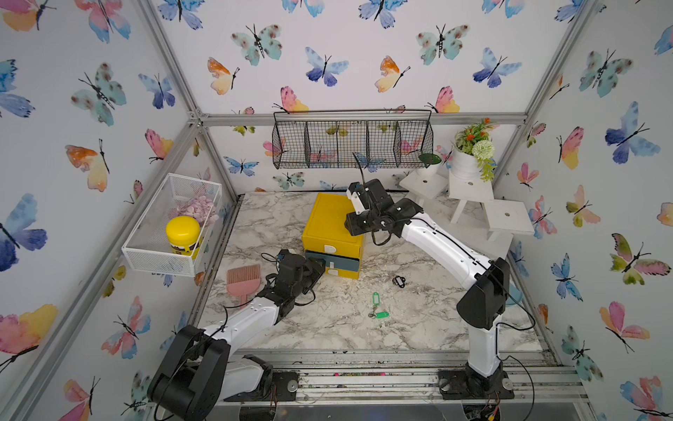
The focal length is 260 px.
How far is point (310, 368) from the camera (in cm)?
80.2
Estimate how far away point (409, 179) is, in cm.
108.6
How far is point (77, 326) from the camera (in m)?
0.50
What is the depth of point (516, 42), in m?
0.80
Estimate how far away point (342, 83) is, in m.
0.89
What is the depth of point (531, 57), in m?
0.83
